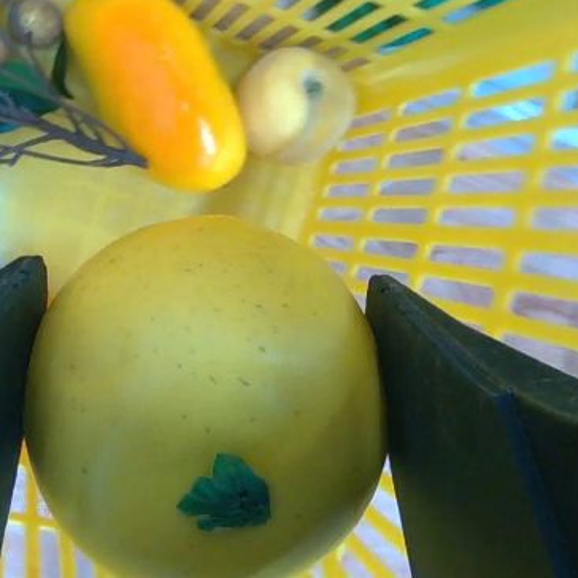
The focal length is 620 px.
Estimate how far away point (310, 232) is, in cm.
37.1
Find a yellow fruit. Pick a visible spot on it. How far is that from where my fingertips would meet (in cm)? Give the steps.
Where the fingertips would meet: at (208, 279), depth ~ 14.9 cm
Yellow fruit: at (207, 339), depth ~ 10.2 cm
Forward = object depth - fingertip depth = 10.2 - 14.9 = -4.7 cm
Right of the fingertips ~ 0.0 cm
Down from the fingertips ~ 0.4 cm
Distance = sqrt(forward**2 + right**2 + down**2) = sqrt((-4.7)**2 + 0.0**2 + 0.4**2) = 4.7 cm
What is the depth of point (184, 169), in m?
0.304
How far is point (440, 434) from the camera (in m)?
0.096
